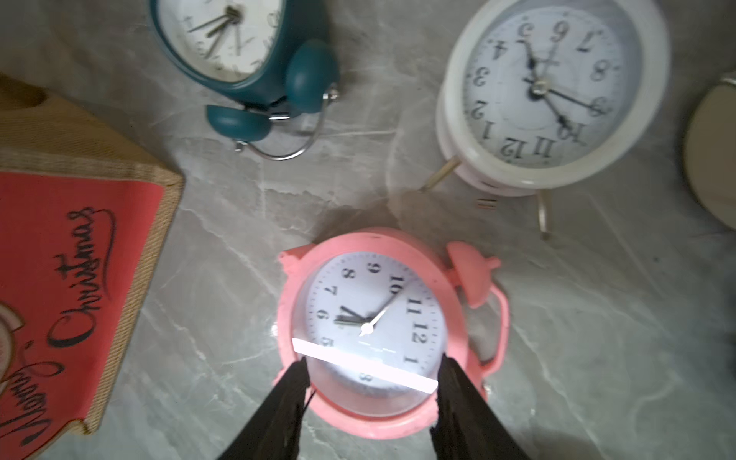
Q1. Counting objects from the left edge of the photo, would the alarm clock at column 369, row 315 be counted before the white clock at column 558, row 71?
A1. Yes

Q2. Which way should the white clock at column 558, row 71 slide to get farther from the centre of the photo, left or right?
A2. Right

